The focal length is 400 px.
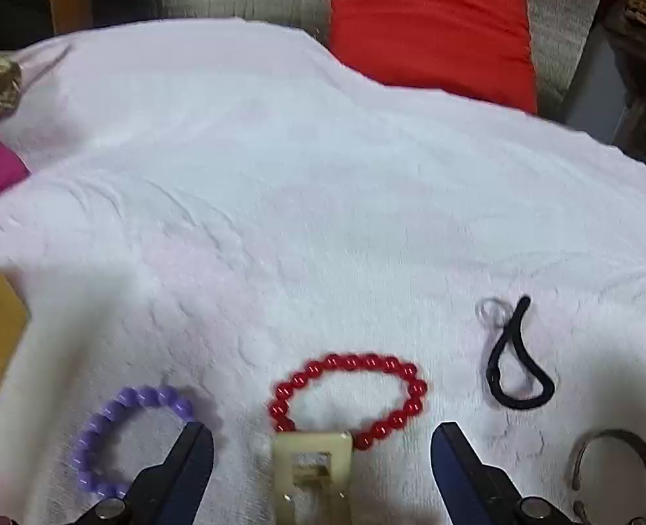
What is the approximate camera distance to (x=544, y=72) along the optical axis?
79.8 centimetres

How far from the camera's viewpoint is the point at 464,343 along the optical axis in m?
0.20

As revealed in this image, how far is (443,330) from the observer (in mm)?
199

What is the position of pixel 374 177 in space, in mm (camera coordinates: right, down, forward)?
(40, -67, 307)

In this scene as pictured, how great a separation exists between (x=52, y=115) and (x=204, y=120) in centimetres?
20.2

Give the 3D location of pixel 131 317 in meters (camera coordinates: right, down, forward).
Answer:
(-0.099, 0.026, 0.190)

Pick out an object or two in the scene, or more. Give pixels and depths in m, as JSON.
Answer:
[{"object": "white textured terry cloth", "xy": [319, 217], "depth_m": 0.260}, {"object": "red cushion", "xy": [427, 18], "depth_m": 0.610}]

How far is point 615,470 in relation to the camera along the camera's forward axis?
0.467 ft

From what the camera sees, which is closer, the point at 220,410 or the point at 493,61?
the point at 220,410

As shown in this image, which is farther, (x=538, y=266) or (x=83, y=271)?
(x=538, y=266)

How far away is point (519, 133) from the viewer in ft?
1.45

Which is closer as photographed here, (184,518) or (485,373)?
(184,518)

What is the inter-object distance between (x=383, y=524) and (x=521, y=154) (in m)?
0.39

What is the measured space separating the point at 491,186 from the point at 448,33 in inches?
18.24

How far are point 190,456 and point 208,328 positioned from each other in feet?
0.34

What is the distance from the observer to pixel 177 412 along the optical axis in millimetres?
155

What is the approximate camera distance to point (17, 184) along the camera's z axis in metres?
0.31

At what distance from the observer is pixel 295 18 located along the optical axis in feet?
2.57
